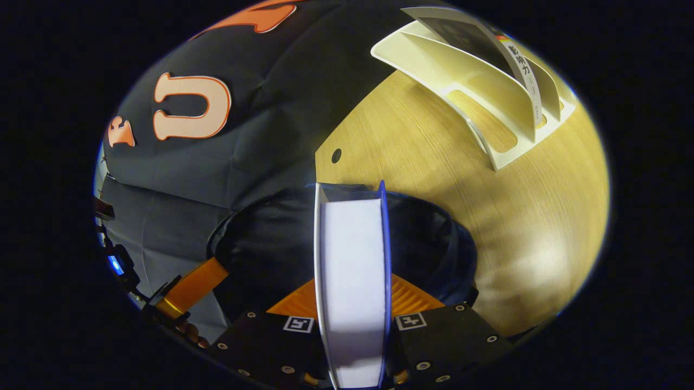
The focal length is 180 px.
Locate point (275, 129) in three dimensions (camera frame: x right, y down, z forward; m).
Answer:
(-0.239, -0.260, 0.496)

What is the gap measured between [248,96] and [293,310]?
0.51m

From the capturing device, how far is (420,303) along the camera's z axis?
78 mm

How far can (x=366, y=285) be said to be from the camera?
0.266 feet

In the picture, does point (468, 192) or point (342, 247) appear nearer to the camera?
point (342, 247)

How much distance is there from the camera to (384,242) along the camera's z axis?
90 millimetres

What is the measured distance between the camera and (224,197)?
2.014 feet

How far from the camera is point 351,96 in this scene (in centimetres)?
46.8

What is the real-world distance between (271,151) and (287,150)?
0.06 meters

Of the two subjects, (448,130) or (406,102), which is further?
(406,102)

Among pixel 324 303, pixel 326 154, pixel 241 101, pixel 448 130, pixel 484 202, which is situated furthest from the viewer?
pixel 326 154

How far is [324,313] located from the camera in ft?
0.24

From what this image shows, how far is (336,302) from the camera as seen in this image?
0.08m

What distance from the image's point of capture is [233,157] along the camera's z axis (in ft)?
1.65

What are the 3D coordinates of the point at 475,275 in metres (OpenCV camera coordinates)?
(0.183, 0.124, 0.178)

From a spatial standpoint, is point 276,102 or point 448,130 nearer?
point 448,130

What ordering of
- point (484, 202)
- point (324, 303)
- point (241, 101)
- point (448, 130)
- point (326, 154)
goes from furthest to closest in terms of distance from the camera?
point (326, 154) > point (241, 101) > point (448, 130) > point (484, 202) > point (324, 303)

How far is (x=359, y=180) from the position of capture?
17.30 inches

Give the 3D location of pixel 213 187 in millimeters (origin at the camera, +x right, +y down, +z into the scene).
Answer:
(-550, -54, 553)

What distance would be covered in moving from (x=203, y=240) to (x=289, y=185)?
652 mm

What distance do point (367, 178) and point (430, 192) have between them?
0.18 meters

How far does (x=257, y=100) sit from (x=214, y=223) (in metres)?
0.70

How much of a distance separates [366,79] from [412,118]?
23.5 centimetres
